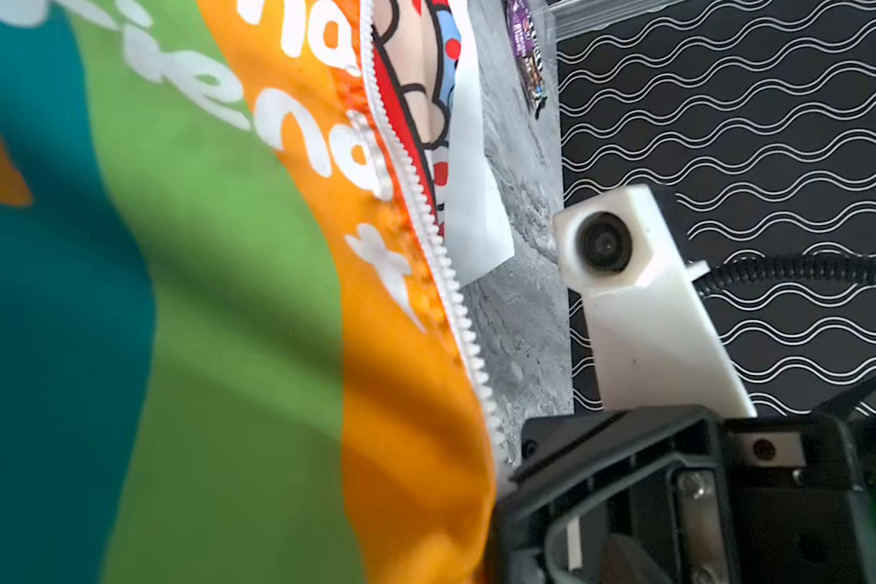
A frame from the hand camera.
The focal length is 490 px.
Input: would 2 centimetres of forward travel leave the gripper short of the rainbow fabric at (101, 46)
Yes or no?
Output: Yes
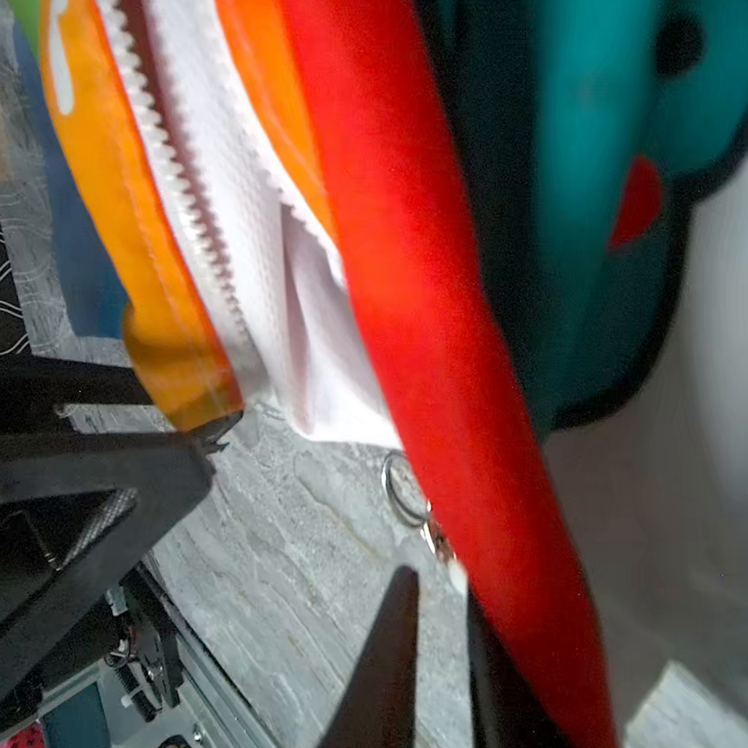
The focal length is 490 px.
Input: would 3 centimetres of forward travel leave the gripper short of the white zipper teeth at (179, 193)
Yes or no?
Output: Yes
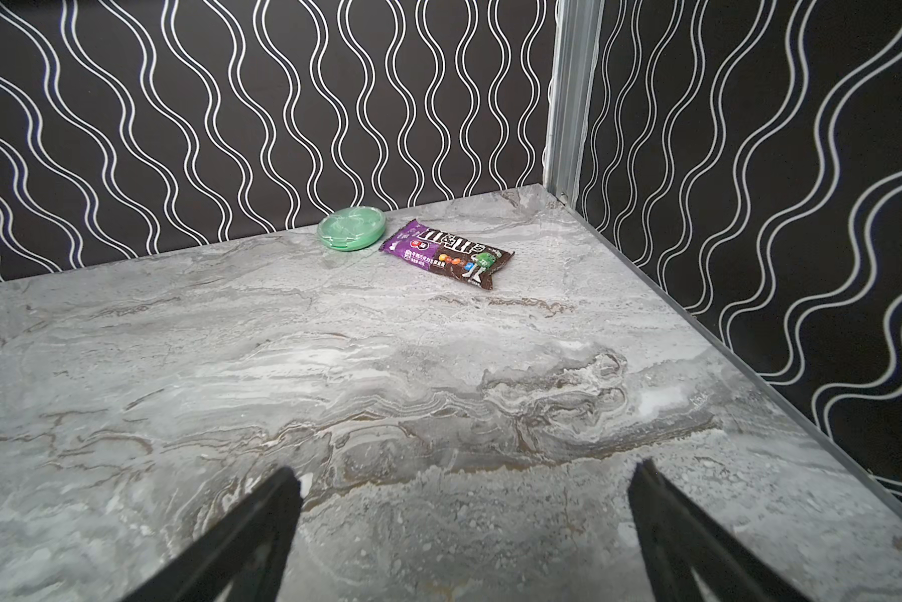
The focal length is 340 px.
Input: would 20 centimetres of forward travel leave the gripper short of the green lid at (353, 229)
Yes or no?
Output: Yes
